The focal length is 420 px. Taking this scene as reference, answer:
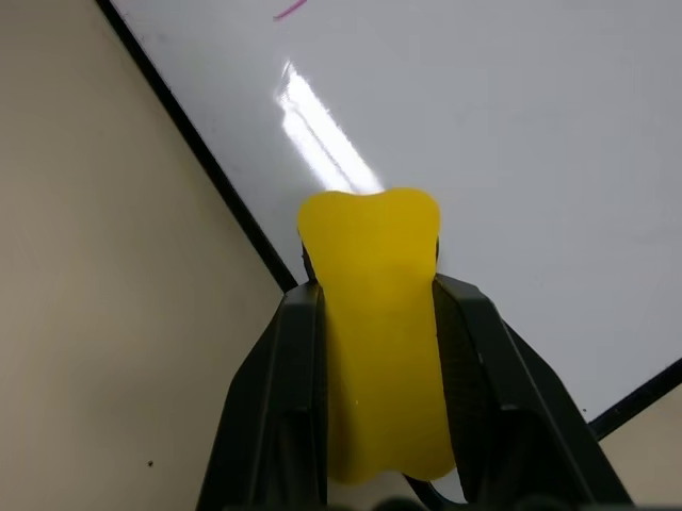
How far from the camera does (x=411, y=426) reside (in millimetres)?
86

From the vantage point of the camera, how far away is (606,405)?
0.354 ft

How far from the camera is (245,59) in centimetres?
13.0

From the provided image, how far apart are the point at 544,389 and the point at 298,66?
0.112 m

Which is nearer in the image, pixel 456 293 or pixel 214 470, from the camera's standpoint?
pixel 214 470

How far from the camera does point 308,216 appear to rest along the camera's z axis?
101 millimetres

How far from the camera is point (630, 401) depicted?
10.8 centimetres

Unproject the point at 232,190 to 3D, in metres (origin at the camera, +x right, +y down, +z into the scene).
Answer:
(-0.030, -0.019, 0.122)

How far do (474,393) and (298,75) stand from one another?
10.5 cm

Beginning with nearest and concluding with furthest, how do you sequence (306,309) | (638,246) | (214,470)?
(214,470)
(306,309)
(638,246)

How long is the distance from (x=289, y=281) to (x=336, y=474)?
51 mm

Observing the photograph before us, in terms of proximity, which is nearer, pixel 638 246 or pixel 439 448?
pixel 439 448

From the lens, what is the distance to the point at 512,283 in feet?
0.384

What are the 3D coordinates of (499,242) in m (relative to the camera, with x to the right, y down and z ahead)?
(0.047, -0.004, 0.120)

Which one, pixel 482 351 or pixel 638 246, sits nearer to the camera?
pixel 482 351

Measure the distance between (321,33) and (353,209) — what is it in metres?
0.068

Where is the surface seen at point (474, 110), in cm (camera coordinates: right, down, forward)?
(4.3, -4.4, 12.8)

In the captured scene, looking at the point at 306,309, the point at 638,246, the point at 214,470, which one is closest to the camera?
the point at 214,470

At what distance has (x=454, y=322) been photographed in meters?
0.080

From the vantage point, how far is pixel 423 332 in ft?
0.299

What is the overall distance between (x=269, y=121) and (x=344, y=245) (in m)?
0.052

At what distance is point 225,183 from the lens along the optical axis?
4.83 inches
